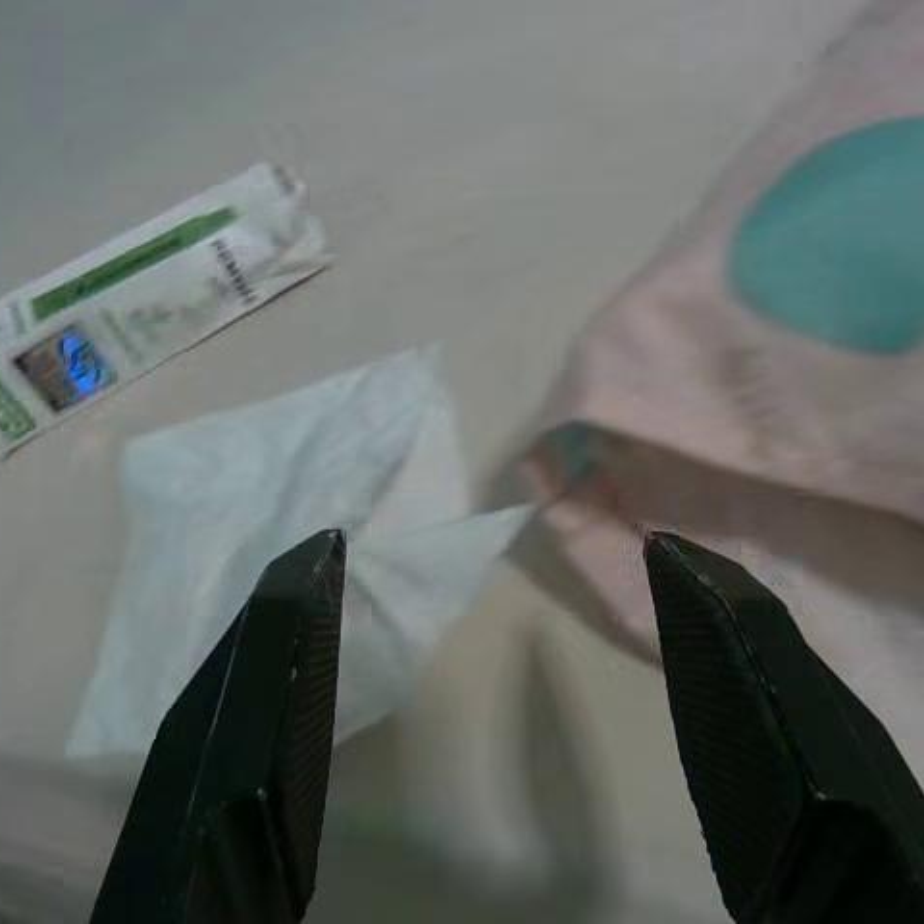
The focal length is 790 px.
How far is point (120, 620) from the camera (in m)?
0.21
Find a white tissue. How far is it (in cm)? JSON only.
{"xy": [353, 453], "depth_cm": 20.8}
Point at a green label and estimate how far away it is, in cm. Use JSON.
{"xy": [205, 226], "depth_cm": 26.9}
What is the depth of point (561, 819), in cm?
16.0
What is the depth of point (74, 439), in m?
0.26
